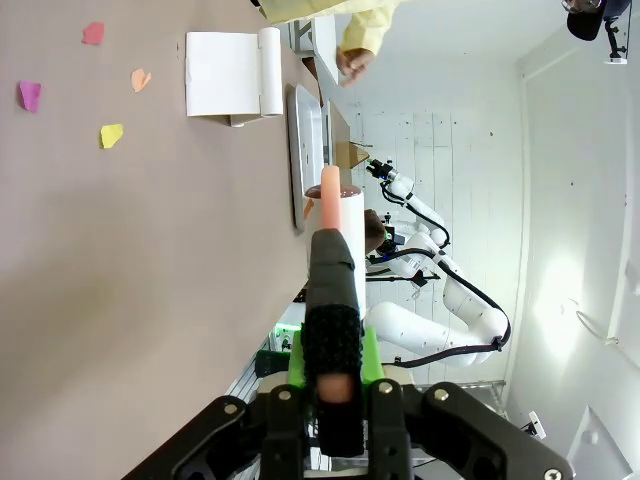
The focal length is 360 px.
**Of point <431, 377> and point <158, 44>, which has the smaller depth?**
Point <158, 44>

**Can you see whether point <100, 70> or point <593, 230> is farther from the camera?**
Point <593, 230>

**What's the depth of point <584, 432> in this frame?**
215 centimeters

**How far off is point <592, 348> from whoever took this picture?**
221 centimeters

